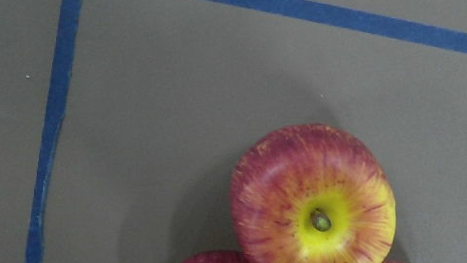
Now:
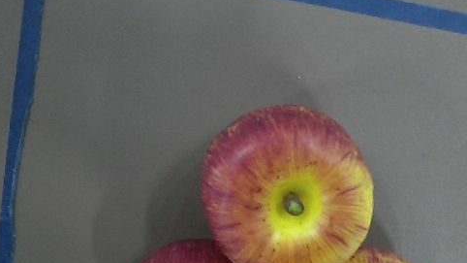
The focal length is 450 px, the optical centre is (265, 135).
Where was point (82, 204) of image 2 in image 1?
[110, 215]
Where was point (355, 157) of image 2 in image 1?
[380, 176]
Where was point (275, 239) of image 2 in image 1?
[303, 253]
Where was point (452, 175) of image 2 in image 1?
out of view
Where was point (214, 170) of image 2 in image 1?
[246, 187]
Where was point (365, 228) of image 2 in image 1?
[389, 244]
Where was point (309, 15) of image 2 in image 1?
[332, 36]
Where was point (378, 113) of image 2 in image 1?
[397, 131]
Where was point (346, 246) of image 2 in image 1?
[371, 261]
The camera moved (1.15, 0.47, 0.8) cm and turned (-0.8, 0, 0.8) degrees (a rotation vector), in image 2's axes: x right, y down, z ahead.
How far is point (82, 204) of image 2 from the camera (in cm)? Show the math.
Match in image 1: (110, 215)
Lens distortion: small
With the camera's turn undone = (110, 215) rotated by (0.8, 0, -0.8) degrees = (111, 211)
Parallax in x = 111 - 82 = 29 px
Pixels from centre = 111 - 265 = -154 px
Depth = (focal length × move right - pixels from centre × move ahead) / parallax = (450 × 1.15 - (-154) × 0.8) / 29 = (517.5 - (-123.2)) / 29 = 640.7 / 29 = 22.1 cm
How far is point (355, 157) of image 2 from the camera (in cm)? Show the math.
Match in image 1: (380, 176)
Lens distortion: small
With the camera's turn undone = (380, 176) rotated by (0.8, 0, -0.8) degrees = (380, 168)
Parallax in x = 380 - 355 = 25 px
Pixels from centre = 380 - 265 = 115 px
Depth = (focal length × move right - pixels from centre × move ahead) / parallax = (450 × 1.15 - 115 × 0.8) / 25 = (517.5 - 92) / 25 = 425.5 / 25 = 17.0 cm
